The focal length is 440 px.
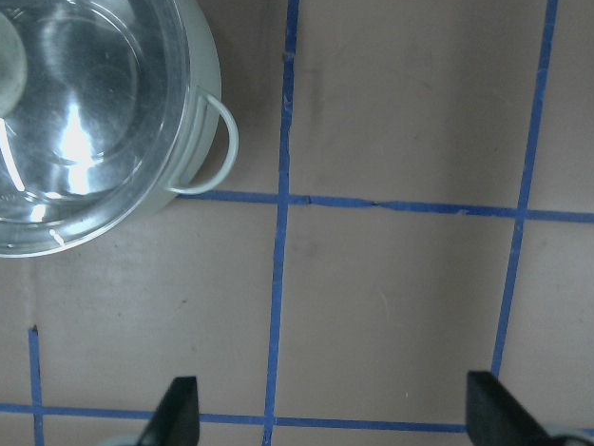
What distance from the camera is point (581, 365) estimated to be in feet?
1.529

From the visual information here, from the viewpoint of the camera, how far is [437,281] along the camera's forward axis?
1.463 ft

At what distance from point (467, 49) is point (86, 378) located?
1.629ft

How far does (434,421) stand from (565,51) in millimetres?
392

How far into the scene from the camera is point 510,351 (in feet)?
1.515

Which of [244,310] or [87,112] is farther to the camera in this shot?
[244,310]

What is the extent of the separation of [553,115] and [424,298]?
8.41 inches

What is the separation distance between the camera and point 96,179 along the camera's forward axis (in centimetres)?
36.9

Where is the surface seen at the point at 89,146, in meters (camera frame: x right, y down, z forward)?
(-0.174, -0.064, 0.372)

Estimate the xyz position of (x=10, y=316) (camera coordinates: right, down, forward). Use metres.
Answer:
(-0.289, 0.094, 0.445)

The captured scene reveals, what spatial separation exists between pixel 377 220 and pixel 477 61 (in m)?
0.172

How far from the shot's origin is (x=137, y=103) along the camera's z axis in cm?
37.1

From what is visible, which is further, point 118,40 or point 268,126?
point 268,126

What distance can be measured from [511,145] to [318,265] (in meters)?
0.218

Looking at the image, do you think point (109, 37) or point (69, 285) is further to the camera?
point (69, 285)

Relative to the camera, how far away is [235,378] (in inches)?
18.17

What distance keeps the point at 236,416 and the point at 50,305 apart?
22.2 centimetres

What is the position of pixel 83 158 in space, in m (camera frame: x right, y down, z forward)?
(-0.179, -0.054, 0.371)

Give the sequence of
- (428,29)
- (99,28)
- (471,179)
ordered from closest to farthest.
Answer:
(99,28) < (428,29) < (471,179)

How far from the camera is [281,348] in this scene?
456 millimetres

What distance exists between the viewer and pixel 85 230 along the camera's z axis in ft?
0.980

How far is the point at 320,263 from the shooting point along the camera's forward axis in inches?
17.33

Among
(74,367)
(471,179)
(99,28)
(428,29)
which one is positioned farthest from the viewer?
(74,367)
